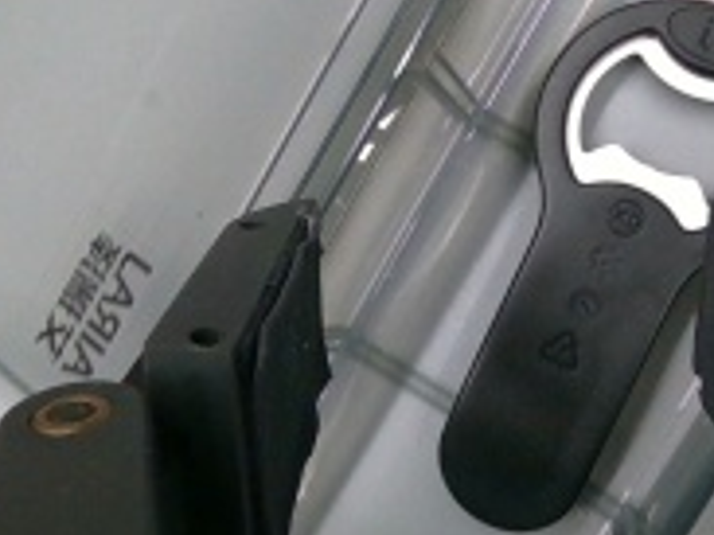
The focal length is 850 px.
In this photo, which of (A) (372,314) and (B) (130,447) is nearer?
(B) (130,447)

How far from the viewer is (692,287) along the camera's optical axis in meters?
0.142

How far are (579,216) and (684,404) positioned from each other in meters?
0.038

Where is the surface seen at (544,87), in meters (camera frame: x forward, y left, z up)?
(0.145, -0.033, 0.031)

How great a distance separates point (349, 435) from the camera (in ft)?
0.534

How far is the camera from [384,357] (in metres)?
0.160

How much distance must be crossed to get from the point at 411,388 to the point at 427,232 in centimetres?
2.9

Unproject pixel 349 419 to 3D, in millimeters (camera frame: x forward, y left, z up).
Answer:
(163, 1, -29)

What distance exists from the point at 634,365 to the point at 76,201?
0.380ft

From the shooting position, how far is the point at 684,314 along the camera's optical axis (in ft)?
0.470

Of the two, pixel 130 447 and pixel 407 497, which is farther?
pixel 407 497

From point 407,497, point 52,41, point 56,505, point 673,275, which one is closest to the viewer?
point 56,505

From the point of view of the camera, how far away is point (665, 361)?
0.144 m

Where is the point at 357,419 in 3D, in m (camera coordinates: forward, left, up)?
(0.162, 0.000, -0.029)

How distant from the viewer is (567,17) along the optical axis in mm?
150

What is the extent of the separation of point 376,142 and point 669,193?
2.17 inches

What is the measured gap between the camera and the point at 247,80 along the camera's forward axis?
0.169 m

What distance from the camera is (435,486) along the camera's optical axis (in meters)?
0.157

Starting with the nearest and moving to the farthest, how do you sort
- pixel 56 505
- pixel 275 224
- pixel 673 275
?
1. pixel 56 505
2. pixel 275 224
3. pixel 673 275

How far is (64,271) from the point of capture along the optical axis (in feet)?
0.595

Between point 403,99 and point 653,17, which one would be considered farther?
point 403,99

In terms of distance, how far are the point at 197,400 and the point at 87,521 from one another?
0.017 meters

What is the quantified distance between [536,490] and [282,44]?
0.096m
